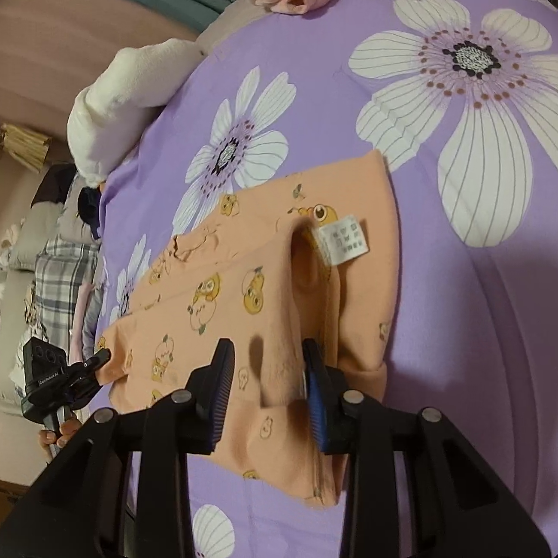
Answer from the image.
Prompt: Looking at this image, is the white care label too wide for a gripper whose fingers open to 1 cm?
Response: Yes

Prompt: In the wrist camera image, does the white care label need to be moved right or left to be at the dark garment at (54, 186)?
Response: Left

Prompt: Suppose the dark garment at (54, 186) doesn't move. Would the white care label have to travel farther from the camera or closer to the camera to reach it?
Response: Farther

